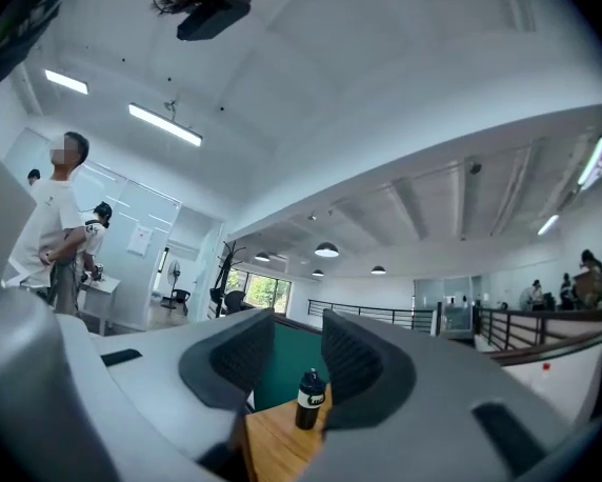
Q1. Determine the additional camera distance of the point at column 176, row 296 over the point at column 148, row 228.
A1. 4.2 feet

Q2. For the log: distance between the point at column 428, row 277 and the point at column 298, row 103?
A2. 18.3 feet

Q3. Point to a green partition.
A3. column 285, row 363

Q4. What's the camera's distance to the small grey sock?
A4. can't see any small grey sock

